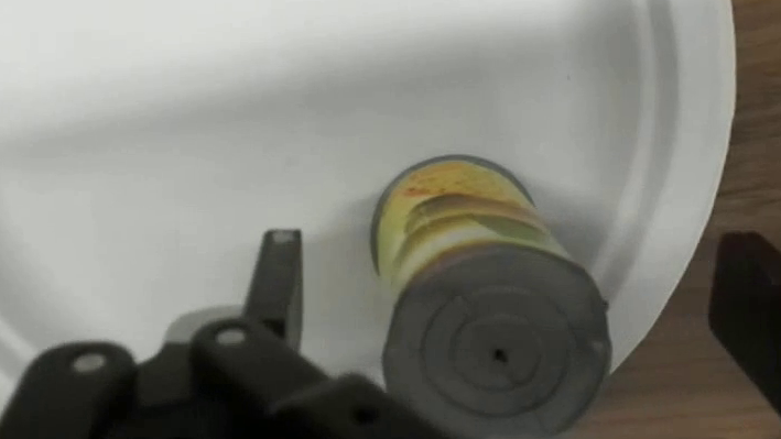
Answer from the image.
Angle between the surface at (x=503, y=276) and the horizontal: 2°
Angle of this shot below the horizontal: 68°
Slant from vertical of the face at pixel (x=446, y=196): 2°
